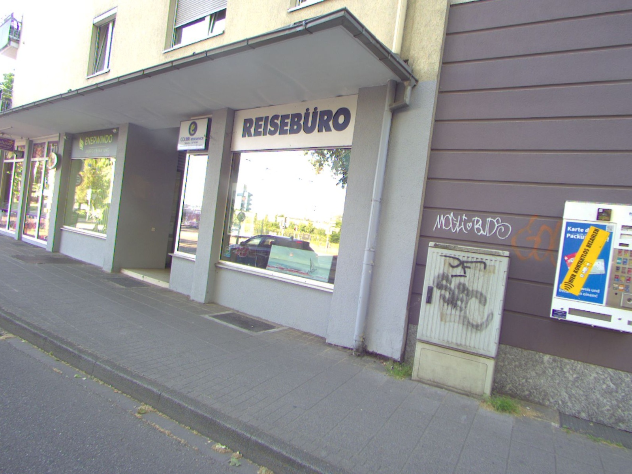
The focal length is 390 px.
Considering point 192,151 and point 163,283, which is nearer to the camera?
point 192,151

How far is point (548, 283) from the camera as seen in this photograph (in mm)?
3655

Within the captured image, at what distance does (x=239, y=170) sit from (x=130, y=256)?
399cm

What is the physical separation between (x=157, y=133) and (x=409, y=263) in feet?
23.7

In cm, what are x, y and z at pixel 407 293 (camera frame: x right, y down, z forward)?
(102, 60, 428)

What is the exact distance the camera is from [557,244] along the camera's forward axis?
3.64m

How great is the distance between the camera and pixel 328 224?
32.0 ft

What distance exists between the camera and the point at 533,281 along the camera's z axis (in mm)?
3741

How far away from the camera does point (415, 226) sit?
4279 millimetres

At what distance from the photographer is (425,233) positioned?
428 centimetres

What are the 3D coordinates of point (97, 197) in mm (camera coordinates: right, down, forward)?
(-6054, -1040, 11110)

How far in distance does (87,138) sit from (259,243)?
5.38m

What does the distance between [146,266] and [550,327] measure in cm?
836

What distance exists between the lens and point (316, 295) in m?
5.27

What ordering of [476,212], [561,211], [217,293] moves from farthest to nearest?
[217,293], [476,212], [561,211]

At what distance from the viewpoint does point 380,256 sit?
14.8 feet

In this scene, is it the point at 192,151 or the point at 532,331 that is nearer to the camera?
the point at 532,331

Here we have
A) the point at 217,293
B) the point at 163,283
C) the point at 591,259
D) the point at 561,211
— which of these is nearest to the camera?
the point at 591,259

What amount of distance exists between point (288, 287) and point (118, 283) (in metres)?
4.02

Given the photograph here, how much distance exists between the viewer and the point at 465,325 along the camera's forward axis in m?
3.70

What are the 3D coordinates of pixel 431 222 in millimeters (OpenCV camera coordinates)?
(1290, -149, 4275)

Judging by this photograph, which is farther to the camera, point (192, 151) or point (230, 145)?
point (192, 151)

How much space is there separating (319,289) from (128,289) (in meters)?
4.01
